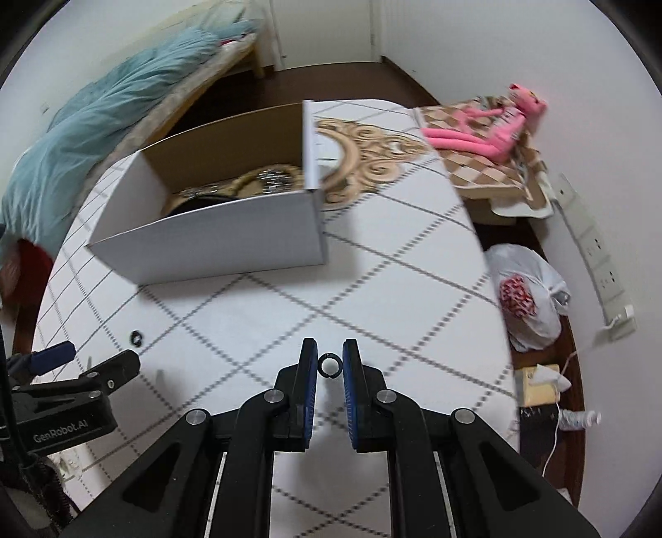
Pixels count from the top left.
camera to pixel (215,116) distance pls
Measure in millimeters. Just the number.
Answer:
1293
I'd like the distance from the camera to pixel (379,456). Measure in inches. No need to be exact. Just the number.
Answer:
5
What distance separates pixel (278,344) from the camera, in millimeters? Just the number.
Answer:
159
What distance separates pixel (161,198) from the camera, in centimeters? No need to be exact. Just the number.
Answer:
22
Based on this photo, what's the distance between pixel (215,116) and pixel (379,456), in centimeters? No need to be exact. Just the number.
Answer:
184
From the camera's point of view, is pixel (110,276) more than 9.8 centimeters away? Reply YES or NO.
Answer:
YES
